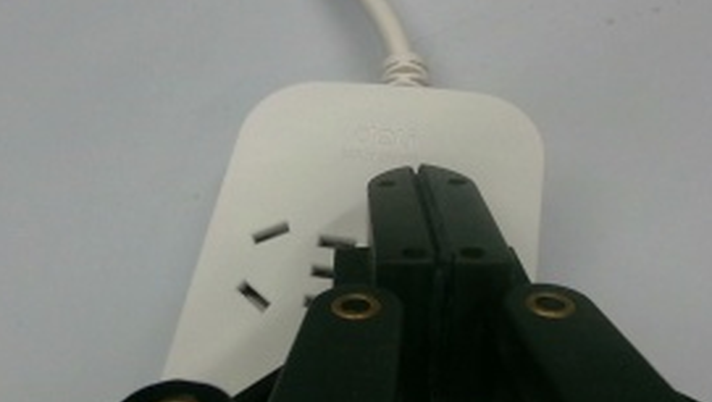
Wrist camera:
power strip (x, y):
(277, 177)
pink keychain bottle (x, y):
not in the image
